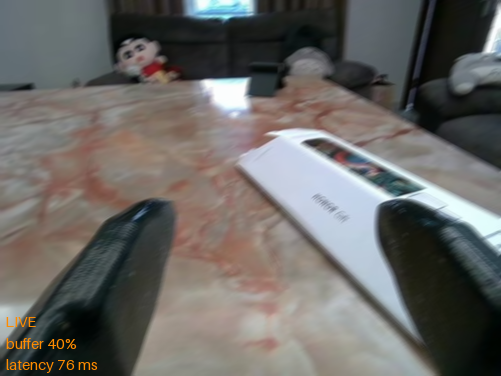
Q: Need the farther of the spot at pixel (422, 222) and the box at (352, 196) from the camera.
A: The box at (352, 196) is more distant.
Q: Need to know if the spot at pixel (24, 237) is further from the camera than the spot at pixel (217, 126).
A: No
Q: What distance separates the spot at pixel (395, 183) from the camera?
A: It's 25 centimeters away.
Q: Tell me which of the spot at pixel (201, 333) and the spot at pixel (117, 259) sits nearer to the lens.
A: The spot at pixel (117, 259), I think.
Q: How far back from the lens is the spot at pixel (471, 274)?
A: The spot at pixel (471, 274) sits about 6 centimeters away.
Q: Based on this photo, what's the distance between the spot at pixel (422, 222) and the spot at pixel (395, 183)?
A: Approximately 19 centimeters.
